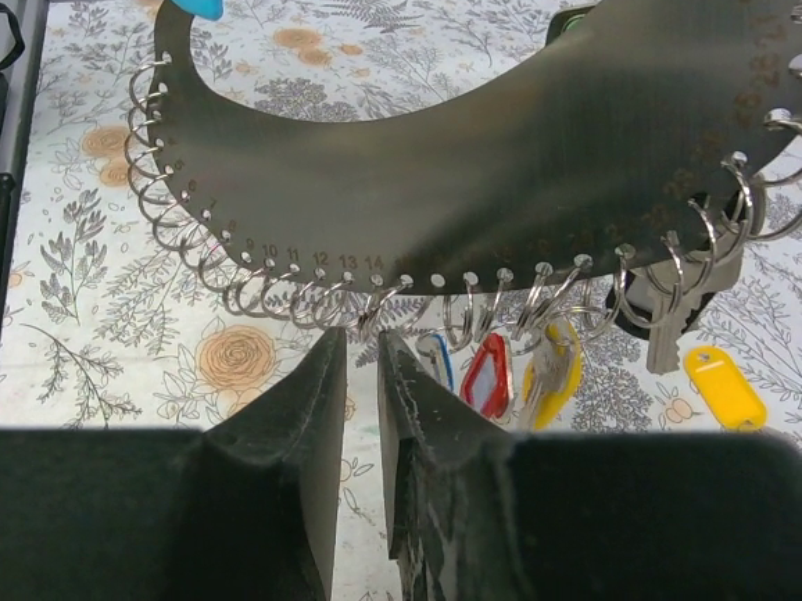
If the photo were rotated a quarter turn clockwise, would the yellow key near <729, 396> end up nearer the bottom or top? bottom
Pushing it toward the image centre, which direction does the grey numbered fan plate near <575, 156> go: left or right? left
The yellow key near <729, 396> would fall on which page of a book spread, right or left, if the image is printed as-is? right
